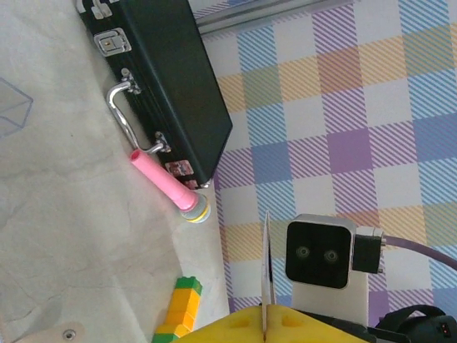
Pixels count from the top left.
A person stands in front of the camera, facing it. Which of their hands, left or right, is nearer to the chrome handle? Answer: right
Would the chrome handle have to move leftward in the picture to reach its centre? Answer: no
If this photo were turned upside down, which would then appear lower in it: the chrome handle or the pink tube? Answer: the chrome handle
